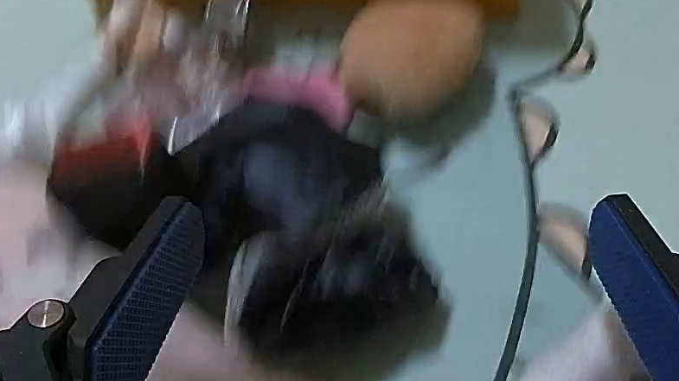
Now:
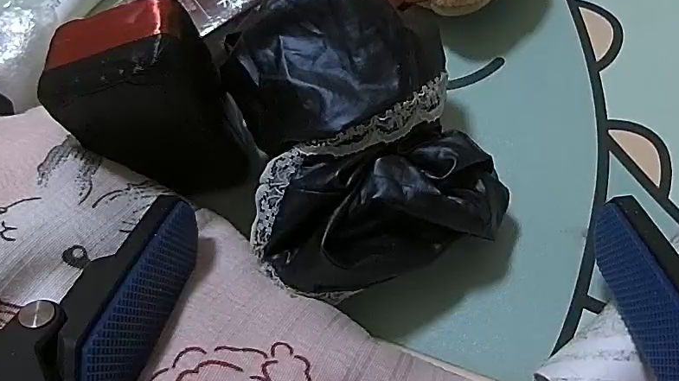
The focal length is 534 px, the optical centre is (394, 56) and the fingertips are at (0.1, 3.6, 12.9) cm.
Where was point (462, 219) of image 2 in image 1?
[400, 299]
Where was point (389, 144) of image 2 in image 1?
[336, 242]
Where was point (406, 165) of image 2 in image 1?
[351, 260]
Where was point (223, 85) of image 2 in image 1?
[198, 196]
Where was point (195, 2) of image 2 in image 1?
[178, 105]
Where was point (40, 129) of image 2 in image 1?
[37, 210]
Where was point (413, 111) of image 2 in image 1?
[357, 215]
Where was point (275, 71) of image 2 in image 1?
[241, 184]
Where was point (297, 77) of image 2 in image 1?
[260, 189]
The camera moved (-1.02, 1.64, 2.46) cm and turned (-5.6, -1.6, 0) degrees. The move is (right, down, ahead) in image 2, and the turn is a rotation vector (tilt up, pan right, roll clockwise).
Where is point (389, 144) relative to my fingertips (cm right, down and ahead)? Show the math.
Match in image 1: (336, 242)
Lens distortion: too large to triangulate
Depth by eye ≈ 11.8 cm
Right of the camera = (x − centre x) × depth ÷ focal length = (389 − 394) × 11.8 ÷ 534 = -0.1 cm
Down from the camera = (y − centre y) × depth ÷ focal length = (144 − 56) × 11.8 ÷ 534 = 1.9 cm
From the fingertips = (right, down, depth) − fingertips = (-0.1, 1.9, 11.8) − (0.1, 3.6, 12.9) = (-0.2, -1.7, -1.1) cm
Would closing now pinch that exact spot? no
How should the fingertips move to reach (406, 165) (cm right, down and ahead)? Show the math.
Match in image 1: (351, 260)
Lens distortion: too large to triangulate
Depth by eye ≈ 11.3 cm
Right of the camera = (x − centre x) × depth ÷ focal length = (406 − 394) × 11.3 ÷ 534 = 0.3 cm
Down from the camera = (y − centre y) × depth ÷ focal length = (165 − 56) × 11.3 ÷ 534 = 2.3 cm
From the fingertips = (right, down, depth) − fingertips = (0.3, 2.3, 11.3) − (0.1, 3.6, 12.9) = (0.2, -1.3, -1.6) cm
Would closing now pinch that exact spot? maybe
